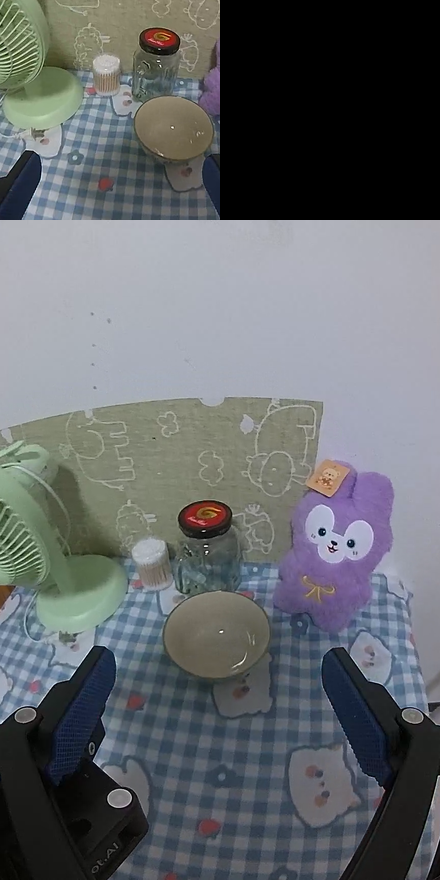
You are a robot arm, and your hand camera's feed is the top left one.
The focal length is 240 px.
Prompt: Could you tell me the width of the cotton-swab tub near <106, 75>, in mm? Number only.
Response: 52

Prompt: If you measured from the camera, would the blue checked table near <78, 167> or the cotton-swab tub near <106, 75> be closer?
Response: blue checked table

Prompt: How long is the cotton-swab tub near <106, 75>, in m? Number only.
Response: 0.084

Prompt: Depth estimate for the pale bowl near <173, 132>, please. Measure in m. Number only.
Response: 0.392

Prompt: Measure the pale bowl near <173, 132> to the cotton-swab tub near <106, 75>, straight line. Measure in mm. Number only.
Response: 165

